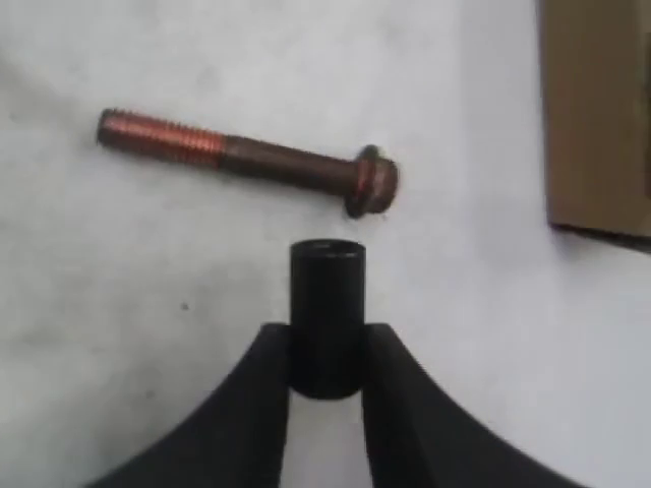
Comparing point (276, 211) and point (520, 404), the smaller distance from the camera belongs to point (276, 211).
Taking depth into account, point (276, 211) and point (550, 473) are 4.0 inches apart.
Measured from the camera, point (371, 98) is 6.1 inches away.
